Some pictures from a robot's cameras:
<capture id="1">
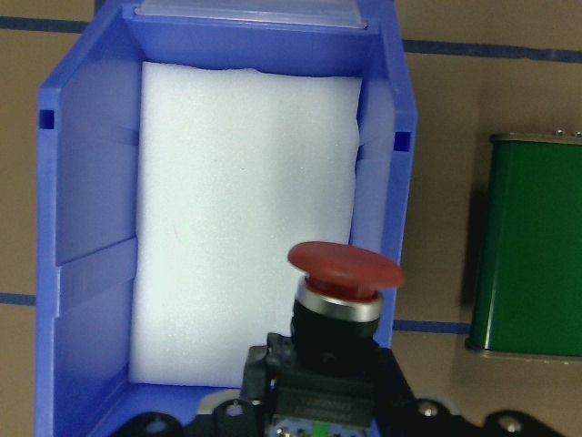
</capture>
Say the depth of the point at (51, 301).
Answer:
about 237 millimeters
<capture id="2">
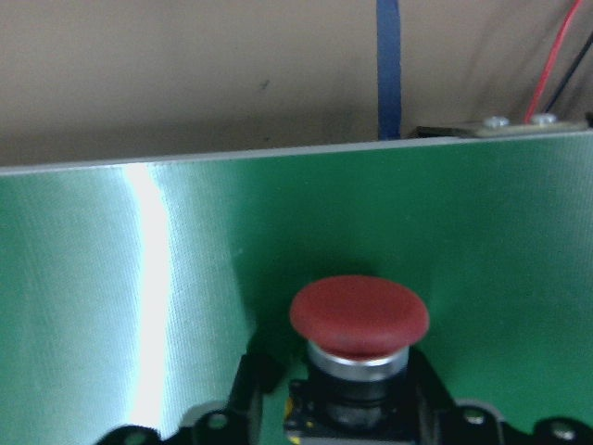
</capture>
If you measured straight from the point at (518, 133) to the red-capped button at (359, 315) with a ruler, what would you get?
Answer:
about 71 millimeters
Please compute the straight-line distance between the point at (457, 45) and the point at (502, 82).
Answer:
about 26 millimeters
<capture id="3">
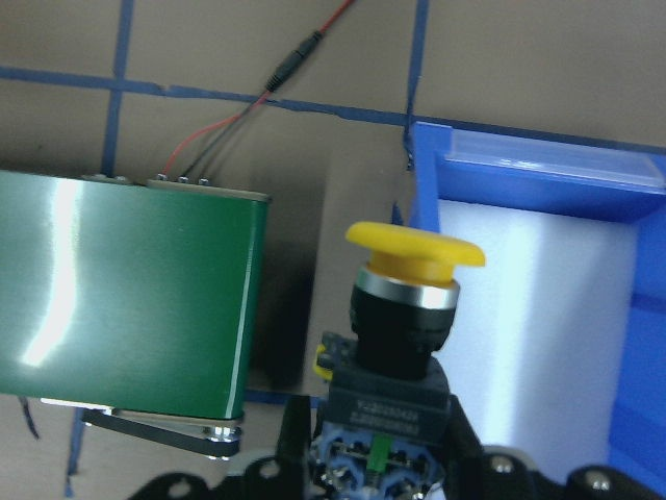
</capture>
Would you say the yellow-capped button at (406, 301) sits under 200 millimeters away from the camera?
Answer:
yes
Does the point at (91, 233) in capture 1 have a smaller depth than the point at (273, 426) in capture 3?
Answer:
yes
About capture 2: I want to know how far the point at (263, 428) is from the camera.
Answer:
about 152 millimeters
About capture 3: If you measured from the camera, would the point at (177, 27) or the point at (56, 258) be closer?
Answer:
the point at (56, 258)
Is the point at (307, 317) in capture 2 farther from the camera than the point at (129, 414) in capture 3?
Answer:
no
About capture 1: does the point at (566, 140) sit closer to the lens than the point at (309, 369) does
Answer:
no
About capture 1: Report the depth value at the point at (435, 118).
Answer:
about 357 millimeters
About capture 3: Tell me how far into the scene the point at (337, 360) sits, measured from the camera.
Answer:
about 137 millimeters
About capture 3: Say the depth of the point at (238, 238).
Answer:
about 324 millimeters
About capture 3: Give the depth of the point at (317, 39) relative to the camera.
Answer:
about 387 millimeters
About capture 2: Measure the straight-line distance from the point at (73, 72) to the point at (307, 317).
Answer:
about 164 millimeters
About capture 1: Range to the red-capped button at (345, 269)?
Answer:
about 151 millimeters
